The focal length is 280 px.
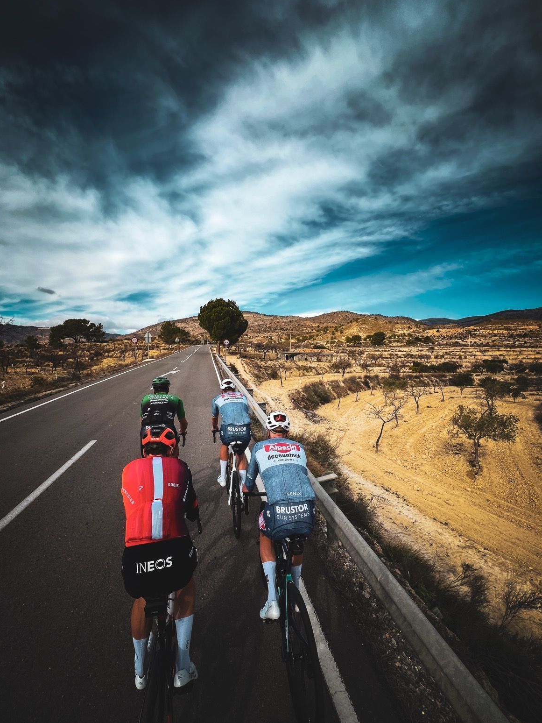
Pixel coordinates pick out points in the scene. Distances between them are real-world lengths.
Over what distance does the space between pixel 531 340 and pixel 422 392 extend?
61166 millimetres

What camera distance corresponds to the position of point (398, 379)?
26.2 m

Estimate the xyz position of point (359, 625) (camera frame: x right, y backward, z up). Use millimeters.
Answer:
(942, -2895, -2813)

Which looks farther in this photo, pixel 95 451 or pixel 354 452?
pixel 354 452

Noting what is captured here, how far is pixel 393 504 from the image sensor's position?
8.81 meters

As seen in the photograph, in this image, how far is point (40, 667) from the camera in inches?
96.0

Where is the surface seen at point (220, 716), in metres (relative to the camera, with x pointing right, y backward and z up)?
(-0.40, -2.17, -2.85)

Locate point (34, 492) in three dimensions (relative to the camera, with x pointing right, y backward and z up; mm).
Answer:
(-4352, -5038, -2443)

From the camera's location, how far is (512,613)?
4.10 meters

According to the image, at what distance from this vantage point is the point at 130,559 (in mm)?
2052

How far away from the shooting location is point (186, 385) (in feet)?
54.6

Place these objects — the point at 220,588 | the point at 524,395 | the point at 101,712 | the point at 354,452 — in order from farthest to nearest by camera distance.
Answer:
the point at 524,395 → the point at 354,452 → the point at 220,588 → the point at 101,712

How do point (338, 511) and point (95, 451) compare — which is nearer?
point (338, 511)

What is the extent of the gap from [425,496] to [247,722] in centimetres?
977

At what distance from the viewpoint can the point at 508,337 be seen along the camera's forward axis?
68.6 metres

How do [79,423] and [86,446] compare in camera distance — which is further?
[79,423]

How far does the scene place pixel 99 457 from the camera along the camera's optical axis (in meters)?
6.55

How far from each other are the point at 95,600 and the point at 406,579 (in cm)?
382

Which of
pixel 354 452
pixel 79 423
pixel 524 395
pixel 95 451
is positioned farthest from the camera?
pixel 524 395

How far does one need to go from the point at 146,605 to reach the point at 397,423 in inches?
653

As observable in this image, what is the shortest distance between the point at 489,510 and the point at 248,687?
10.4 metres

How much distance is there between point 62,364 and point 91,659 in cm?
3224

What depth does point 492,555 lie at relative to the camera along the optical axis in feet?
23.5
